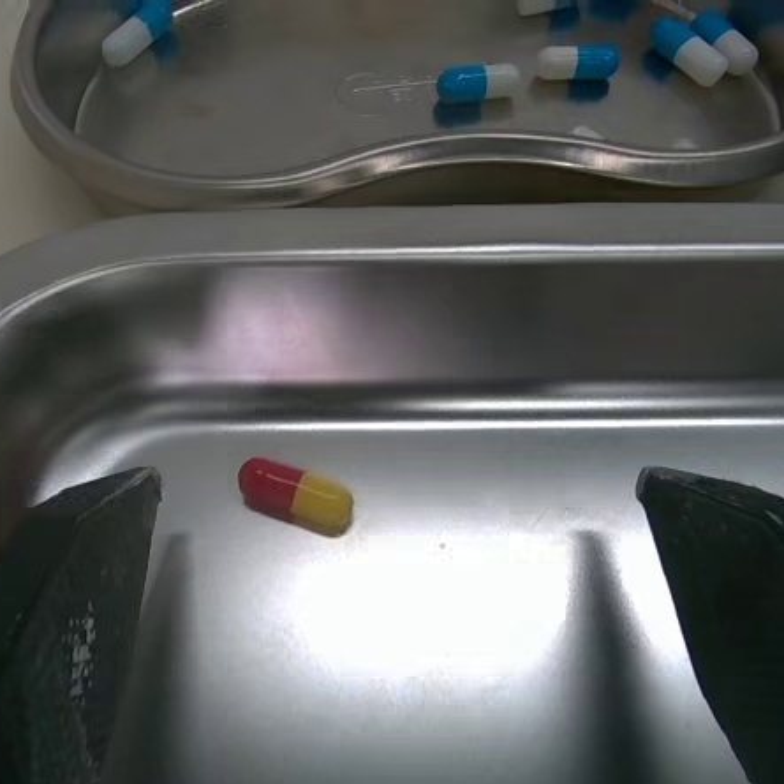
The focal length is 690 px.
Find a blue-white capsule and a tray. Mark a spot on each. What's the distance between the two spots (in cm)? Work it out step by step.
Blue-white capsule: pixel (561, 62), depth ≈ 16.5 cm
Tray: pixel (275, 101), depth ≈ 17.2 cm
Gap in the image plane ≈ 7.0 cm
Depth gap = 17.2 - 16.5 = 0.7 cm
Total distance = √(gap in the image plane² + depth gap²) = √(7.0² + 0.7²) = 7.0 cm
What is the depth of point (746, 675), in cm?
7.6
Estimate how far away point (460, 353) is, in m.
0.122
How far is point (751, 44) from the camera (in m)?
0.163
